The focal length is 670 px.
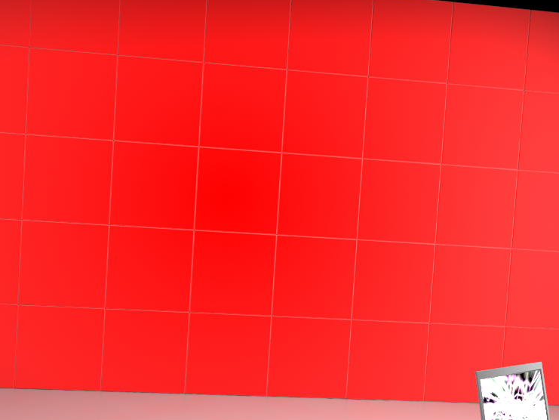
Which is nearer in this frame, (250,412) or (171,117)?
(250,412)

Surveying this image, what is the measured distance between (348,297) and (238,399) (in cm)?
91

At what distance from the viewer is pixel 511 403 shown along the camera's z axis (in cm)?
208

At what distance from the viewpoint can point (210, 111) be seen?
13.3ft

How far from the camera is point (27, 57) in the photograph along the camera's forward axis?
3951 mm

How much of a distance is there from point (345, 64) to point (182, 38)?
987mm

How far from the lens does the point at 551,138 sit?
4.21 m

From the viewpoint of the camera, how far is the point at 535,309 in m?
4.23

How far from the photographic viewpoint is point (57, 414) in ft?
11.7

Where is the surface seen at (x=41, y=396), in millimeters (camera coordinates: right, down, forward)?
(-1372, 1072, 3860)

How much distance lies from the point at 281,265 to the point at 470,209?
1243 millimetres

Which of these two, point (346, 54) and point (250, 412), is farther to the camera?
point (346, 54)

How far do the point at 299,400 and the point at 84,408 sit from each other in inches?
49.3

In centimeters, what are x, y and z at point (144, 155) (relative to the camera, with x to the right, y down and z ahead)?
(-80, -32, 401)

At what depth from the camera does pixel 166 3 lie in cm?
401

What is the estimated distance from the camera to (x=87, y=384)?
158 inches

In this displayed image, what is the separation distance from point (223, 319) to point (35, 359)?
3.70 feet

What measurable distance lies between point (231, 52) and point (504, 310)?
7.68ft

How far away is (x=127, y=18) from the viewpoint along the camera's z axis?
3994 millimetres

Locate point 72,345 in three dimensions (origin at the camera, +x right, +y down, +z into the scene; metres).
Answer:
(-1.24, 0.81, 4.00)
